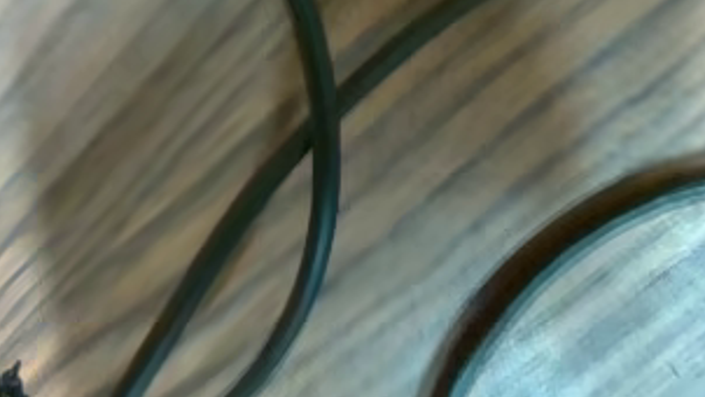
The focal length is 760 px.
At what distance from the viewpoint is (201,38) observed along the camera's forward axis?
0.121 m

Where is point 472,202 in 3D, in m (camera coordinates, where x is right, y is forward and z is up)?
(0.021, 0.130, 0.000)

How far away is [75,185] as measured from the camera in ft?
0.432

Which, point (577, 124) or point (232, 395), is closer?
point (577, 124)

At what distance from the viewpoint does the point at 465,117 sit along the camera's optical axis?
12.4 centimetres

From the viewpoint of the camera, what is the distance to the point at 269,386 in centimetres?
14.6

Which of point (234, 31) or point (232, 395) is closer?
point (234, 31)

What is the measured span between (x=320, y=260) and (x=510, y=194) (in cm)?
3.5

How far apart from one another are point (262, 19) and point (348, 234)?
0.039 m

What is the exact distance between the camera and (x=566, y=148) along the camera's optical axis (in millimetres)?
125

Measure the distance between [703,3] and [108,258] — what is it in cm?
10.9

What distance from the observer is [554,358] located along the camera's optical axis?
5.55 inches

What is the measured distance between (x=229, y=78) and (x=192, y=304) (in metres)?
0.043

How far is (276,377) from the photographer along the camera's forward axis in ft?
0.475

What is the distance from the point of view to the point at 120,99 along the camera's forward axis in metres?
0.126

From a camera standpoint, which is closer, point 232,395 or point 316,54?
point 316,54

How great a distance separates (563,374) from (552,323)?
11 mm

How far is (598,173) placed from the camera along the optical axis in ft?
0.415

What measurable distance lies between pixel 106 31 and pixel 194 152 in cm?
2.4

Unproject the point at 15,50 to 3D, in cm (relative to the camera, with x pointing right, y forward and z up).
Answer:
(-5.4, 12.3, 2.4)

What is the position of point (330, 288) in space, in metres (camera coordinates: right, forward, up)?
(-0.004, 0.137, -0.016)
